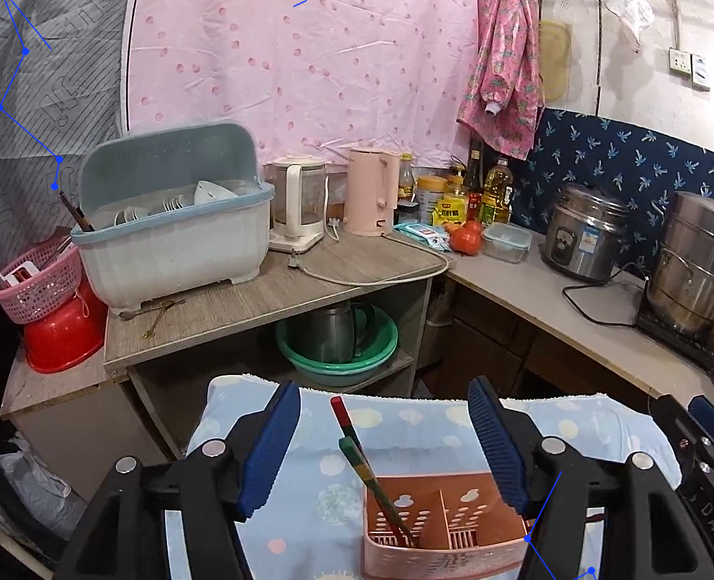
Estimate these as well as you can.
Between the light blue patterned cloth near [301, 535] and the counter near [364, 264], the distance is 23.0 inches.
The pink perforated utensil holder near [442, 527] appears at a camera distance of 8.2 inches.
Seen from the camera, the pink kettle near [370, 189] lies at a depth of 33.9 inches.
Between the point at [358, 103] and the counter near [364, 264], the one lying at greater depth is the point at [358, 103].
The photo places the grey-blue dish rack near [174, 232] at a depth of 19.5 inches.
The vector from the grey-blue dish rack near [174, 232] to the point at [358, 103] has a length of 26.5 inches.
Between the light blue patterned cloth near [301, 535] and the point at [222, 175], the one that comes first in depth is the light blue patterned cloth near [301, 535].
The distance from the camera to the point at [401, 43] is 33.1 inches.
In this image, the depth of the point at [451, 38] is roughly 36.5 inches.
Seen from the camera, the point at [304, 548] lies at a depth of 10.3 inches.
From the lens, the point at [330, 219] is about 39.0 inches away.
